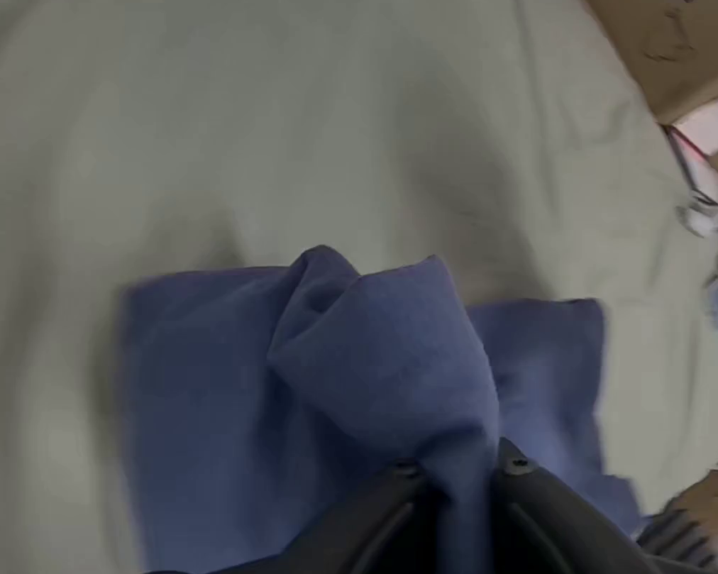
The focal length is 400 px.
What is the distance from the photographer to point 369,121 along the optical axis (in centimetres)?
26.6

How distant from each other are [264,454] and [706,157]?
3.537 ft

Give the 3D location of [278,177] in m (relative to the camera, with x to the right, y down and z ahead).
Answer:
(-0.048, -0.062, 0.226)

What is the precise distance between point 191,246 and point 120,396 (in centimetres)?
7.9

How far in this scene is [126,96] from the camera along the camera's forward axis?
0.201m

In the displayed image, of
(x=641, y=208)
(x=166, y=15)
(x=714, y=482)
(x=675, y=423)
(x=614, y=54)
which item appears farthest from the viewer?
(x=714, y=482)

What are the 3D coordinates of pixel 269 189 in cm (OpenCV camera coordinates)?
(-5.1, -5.4, 22.1)

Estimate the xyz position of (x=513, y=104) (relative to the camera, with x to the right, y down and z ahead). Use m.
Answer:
(0.146, -0.183, 0.352)

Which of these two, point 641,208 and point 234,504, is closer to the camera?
point 234,504

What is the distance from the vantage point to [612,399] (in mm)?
288

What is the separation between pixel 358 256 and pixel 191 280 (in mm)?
94

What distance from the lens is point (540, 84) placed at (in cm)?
39.5

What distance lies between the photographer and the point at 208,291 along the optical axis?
176 mm

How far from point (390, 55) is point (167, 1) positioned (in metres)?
0.185

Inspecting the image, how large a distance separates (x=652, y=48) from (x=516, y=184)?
2.187 feet

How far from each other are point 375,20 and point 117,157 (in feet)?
0.809

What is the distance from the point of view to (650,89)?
59.5cm

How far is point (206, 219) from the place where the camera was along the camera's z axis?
0.662 feet

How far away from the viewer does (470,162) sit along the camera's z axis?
0.295 metres

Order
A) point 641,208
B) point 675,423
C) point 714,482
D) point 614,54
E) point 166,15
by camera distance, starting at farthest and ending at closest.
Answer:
point 714,482 > point 614,54 > point 641,208 > point 675,423 > point 166,15

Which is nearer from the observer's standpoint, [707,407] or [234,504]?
[234,504]

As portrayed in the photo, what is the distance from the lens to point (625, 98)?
1.767ft
